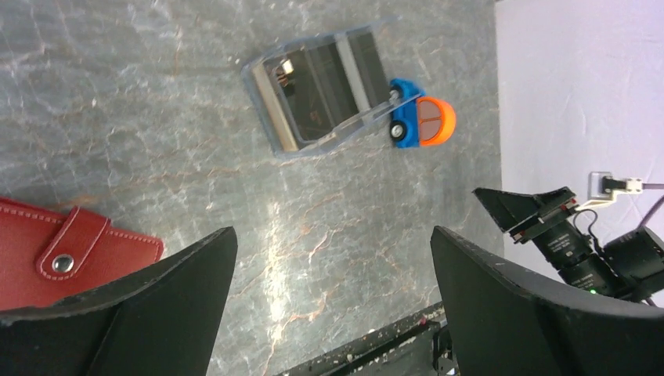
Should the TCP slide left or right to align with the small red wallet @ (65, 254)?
Should be left.
